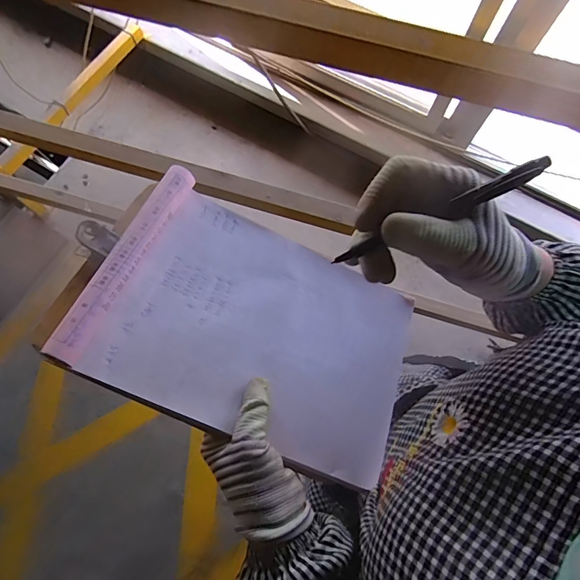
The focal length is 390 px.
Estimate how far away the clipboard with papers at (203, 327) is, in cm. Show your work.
Edge pixels: (81, 286), (381, 461)
True size ≈ 33.0 cm
Size in the image = √((381 − 81)² + (461 − 286)²) = 347 px
Distance = focal length × true size / size in the image = 390 × 33.0 / 347 = 37.1 cm
